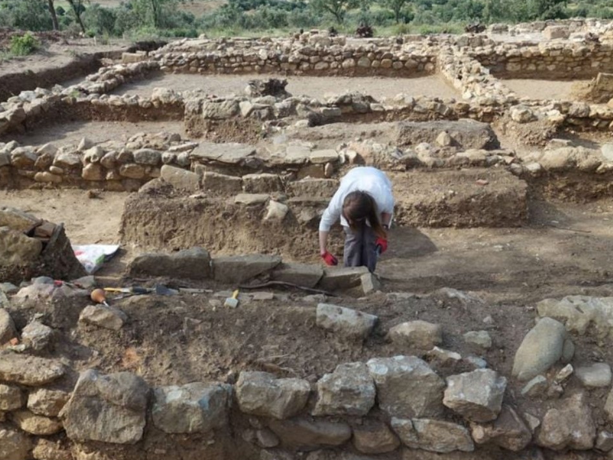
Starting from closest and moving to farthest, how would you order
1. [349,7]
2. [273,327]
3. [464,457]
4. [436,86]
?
1. [464,457]
2. [273,327]
3. [436,86]
4. [349,7]

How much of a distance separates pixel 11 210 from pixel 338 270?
2.68 metres

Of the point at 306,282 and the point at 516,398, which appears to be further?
the point at 306,282

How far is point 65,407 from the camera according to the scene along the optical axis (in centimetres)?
296

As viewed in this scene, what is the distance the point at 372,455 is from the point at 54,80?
46.5ft

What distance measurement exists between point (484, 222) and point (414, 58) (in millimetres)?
10027

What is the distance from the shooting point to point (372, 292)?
455 cm

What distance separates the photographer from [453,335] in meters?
3.42

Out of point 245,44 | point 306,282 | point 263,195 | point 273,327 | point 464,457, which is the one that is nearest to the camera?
point 464,457

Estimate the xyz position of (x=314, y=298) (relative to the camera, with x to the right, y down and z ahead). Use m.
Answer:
(0.06, 0.48, 4.18)

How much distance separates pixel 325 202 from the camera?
6241 millimetres

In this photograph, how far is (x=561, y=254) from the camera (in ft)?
19.9

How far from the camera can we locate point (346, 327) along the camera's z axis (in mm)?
3367

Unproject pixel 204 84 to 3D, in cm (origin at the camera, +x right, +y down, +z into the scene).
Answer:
(-256, -363, 1454)

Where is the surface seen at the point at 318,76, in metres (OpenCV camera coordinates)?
(0.33, -4.12, 15.72)

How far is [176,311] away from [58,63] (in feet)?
46.2

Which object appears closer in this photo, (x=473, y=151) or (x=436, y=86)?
(x=473, y=151)

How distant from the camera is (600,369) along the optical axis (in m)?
3.14

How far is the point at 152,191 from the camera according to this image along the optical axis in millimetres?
6718

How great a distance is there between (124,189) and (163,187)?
1.02 m

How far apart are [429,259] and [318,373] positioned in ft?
10.3

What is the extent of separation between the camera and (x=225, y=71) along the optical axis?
16.0 m

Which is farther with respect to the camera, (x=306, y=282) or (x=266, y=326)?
(x=306, y=282)
